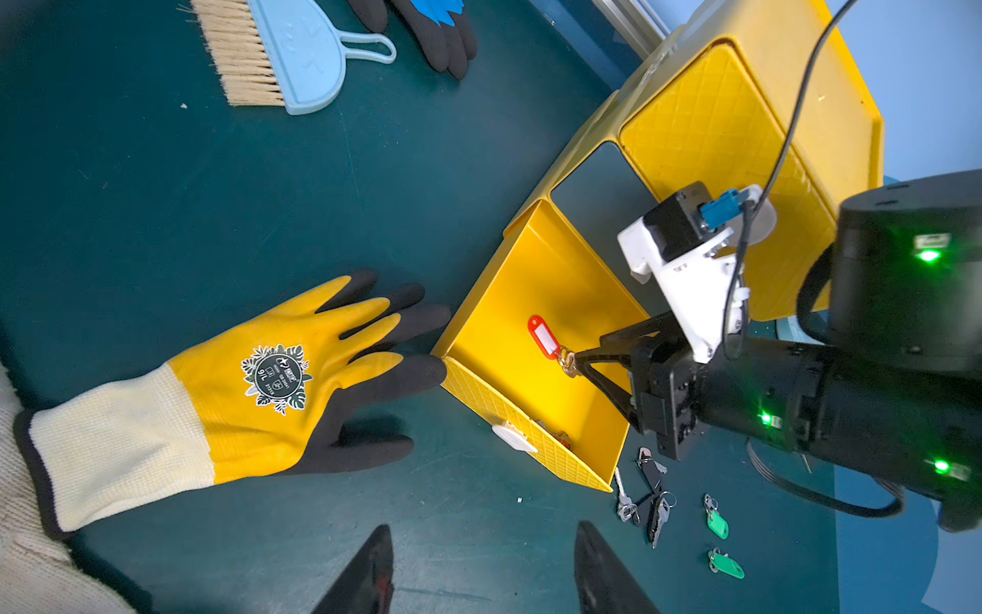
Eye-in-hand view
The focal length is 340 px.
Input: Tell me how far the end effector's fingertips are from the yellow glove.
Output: 18.5 cm.
